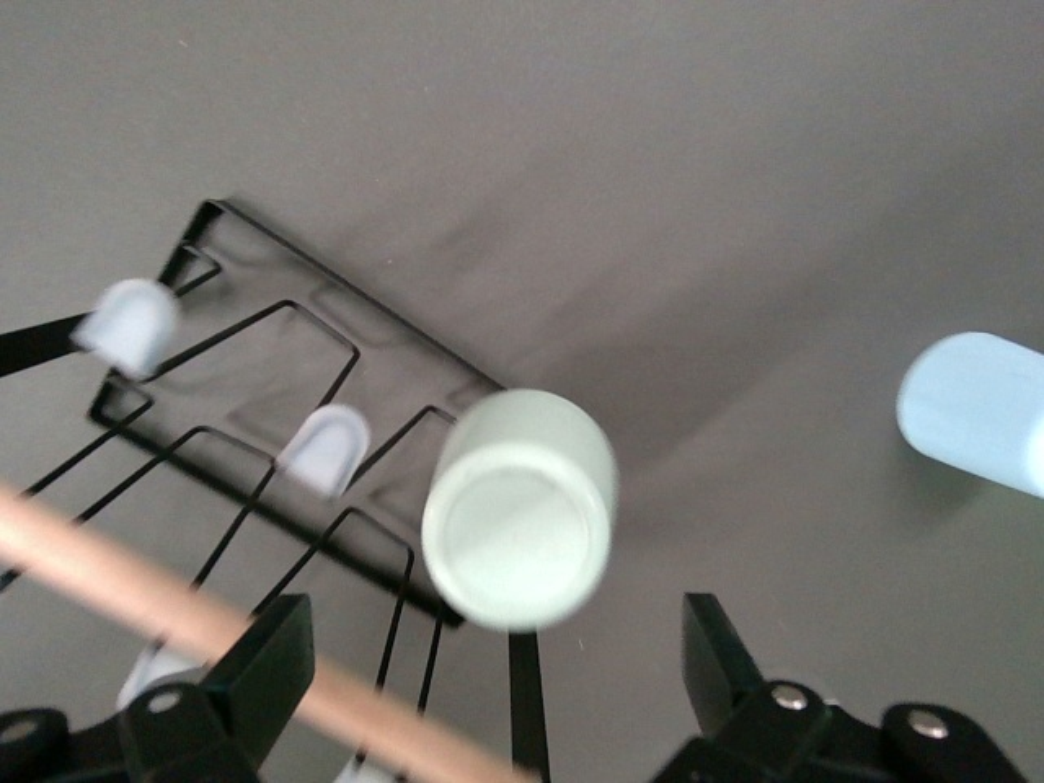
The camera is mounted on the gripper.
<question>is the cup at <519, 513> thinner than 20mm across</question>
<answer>No.</answer>
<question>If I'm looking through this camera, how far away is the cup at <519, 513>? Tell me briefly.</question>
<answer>The estimated depth of the cup at <519, 513> from the camera is 181mm.</answer>
